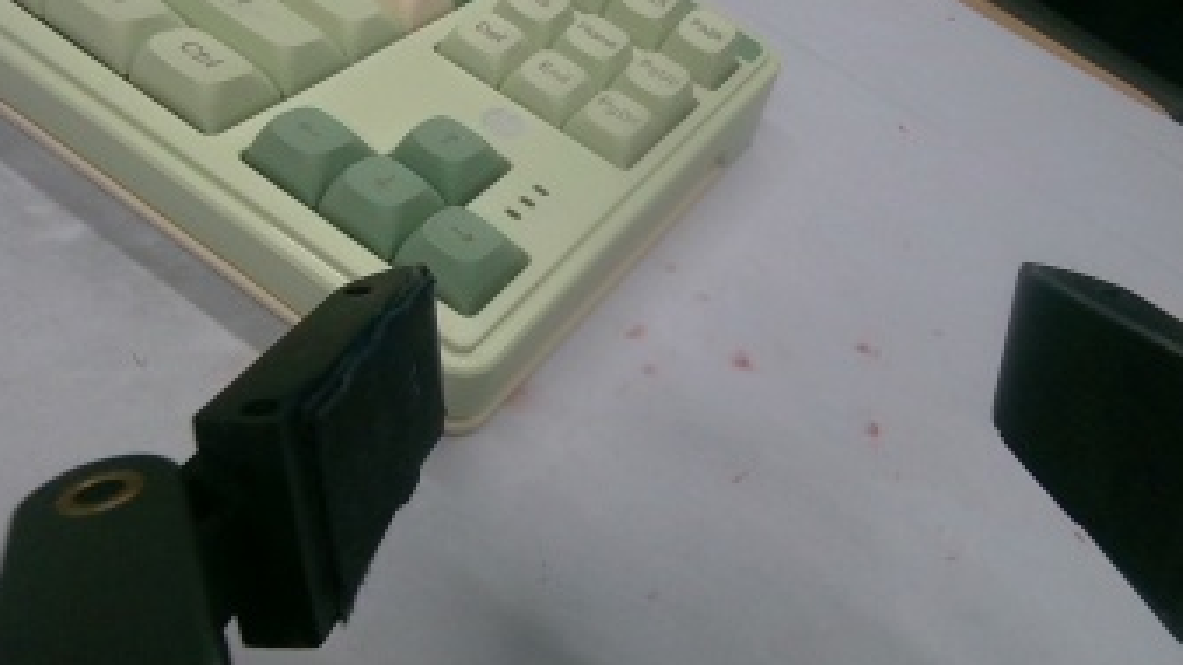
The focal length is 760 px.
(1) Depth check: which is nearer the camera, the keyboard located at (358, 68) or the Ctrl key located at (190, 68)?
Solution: The Ctrl key.
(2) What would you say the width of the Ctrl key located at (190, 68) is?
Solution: Approx. 1.7cm.
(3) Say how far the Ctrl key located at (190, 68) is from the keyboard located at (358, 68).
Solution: Approx. 3.4cm.
